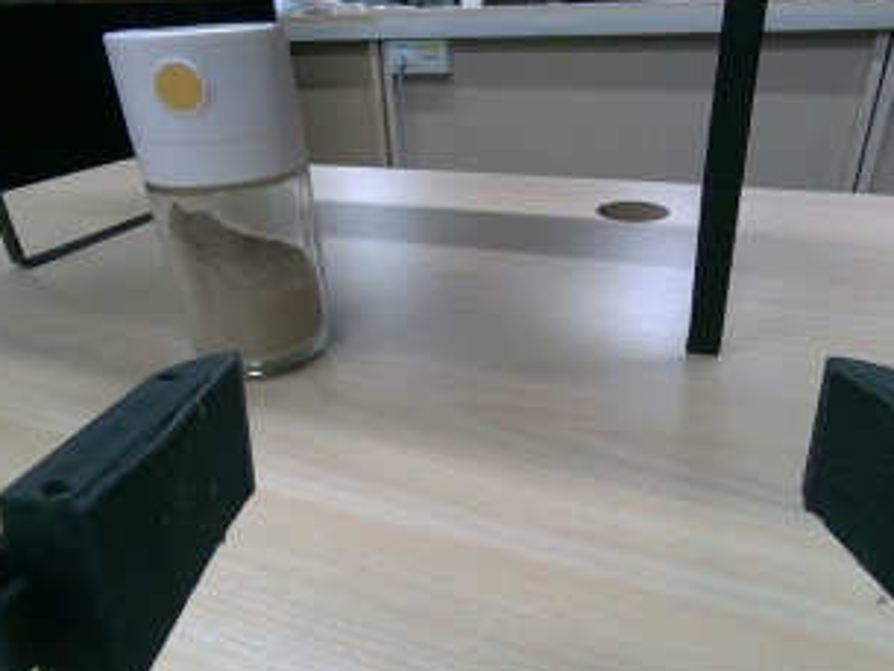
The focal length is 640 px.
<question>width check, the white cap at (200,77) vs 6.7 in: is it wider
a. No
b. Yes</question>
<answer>a</answer>
